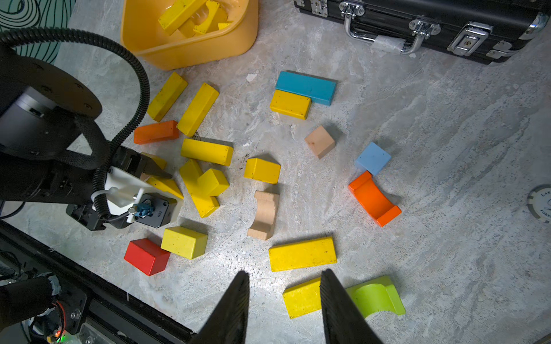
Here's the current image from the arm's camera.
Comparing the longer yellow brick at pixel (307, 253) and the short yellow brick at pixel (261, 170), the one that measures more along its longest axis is the longer yellow brick.
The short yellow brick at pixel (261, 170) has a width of 2.9 centimetres.
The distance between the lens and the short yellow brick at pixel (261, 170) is 28.6 centimetres.
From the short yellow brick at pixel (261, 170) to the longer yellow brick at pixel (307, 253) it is 12.6 centimetres.
